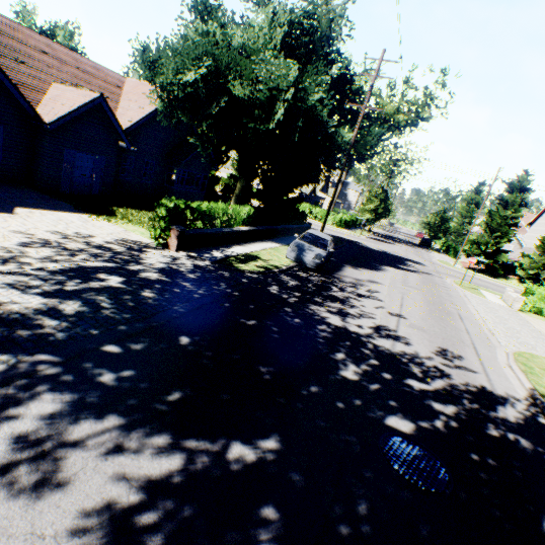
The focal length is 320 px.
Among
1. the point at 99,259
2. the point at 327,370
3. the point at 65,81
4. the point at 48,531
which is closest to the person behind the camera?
the point at 48,531

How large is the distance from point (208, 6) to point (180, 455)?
2138 centimetres

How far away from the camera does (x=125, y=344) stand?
595 cm

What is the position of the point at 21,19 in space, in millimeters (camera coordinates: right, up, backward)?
(-53172, 53521, -65049)

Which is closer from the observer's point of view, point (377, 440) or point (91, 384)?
point (91, 384)

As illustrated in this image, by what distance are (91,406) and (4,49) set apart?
790 inches

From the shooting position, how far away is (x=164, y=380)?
539 centimetres

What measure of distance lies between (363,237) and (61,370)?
41017 mm

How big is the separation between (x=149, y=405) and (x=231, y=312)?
13.6 feet

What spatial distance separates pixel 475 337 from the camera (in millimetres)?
13598

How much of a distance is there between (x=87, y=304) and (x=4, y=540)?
183 inches

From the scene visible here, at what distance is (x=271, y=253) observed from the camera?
16.9m

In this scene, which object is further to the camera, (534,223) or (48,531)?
(534,223)

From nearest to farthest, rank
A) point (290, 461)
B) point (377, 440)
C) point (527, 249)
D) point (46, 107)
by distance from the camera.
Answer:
point (290, 461)
point (377, 440)
point (46, 107)
point (527, 249)

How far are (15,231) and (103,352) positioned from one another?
6959 mm

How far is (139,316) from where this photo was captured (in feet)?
23.1

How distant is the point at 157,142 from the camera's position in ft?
74.7

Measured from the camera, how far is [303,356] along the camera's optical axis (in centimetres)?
772

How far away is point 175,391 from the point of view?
206 inches

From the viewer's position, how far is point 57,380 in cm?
464

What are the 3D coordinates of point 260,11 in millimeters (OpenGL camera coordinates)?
(-743, 15724, -19395)

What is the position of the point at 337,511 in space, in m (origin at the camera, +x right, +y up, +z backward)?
(0.81, -3.02, -4.18)

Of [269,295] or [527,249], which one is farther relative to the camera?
[527,249]
